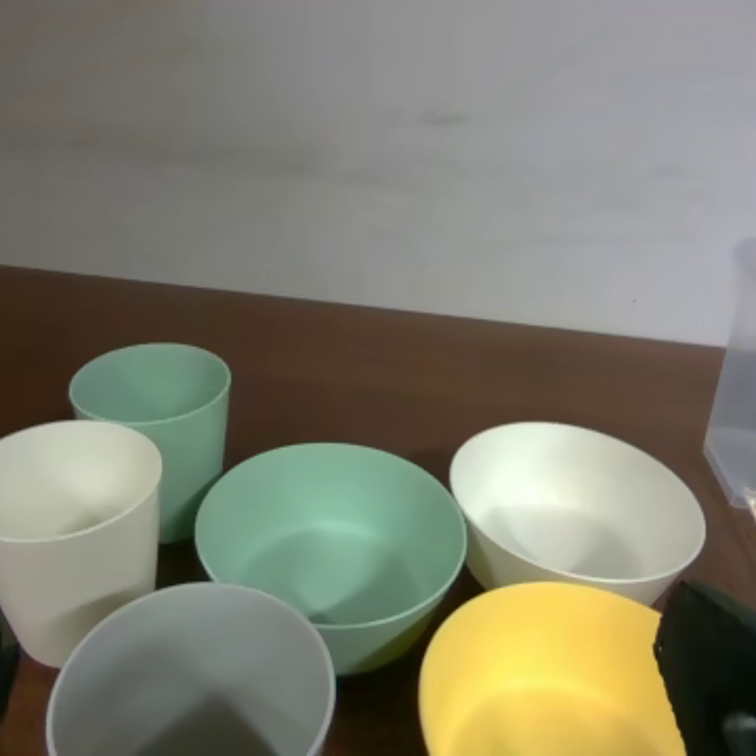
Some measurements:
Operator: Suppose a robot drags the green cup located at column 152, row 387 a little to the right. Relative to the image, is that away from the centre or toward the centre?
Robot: toward the centre
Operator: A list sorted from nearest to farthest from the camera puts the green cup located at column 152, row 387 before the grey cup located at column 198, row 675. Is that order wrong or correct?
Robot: wrong
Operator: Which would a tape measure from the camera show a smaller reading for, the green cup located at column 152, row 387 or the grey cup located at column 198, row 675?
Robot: the grey cup
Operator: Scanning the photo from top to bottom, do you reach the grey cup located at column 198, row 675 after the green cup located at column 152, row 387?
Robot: yes
